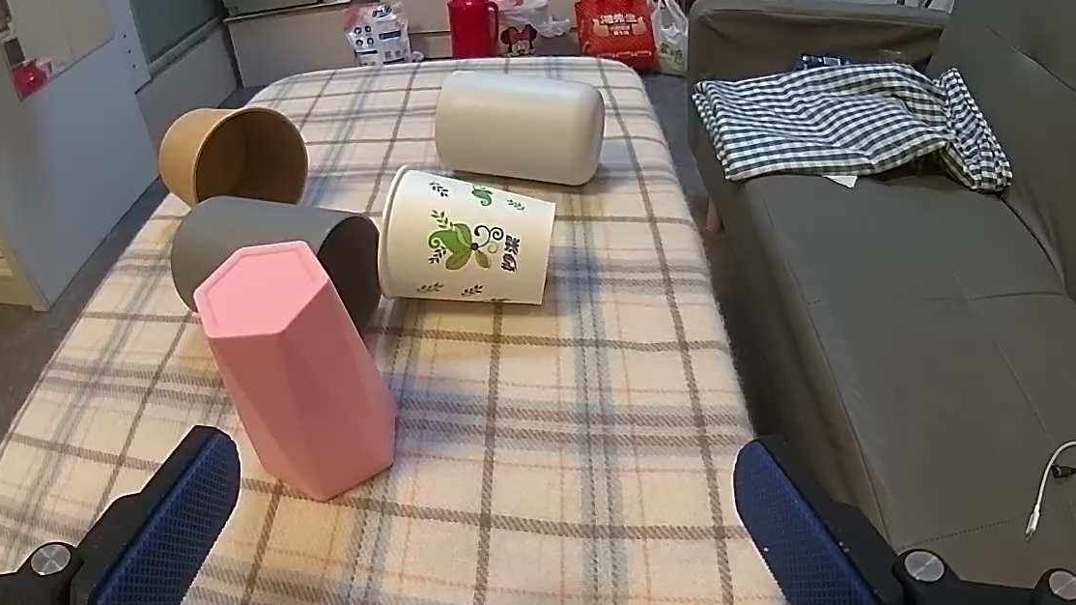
### Which direction, right or left, is a sideways-moving arm going if it passes over the white printed paper cup located at (454, 239) before the grey cup located at (224, 226)?
left

### Seen from the camera, which direction should I sweep my arm to get from the brown paper cup located at (250, 152) over to the white printed paper cup located at (454, 239): left or right?
right

### Which half of the photo would a careless crop have to discard to lose the part of the checked cloth located at (863, 117), left or right?
right

### Is more or less of the checked cloth located at (863, 117) found on the photo's left half than on its right half?
less

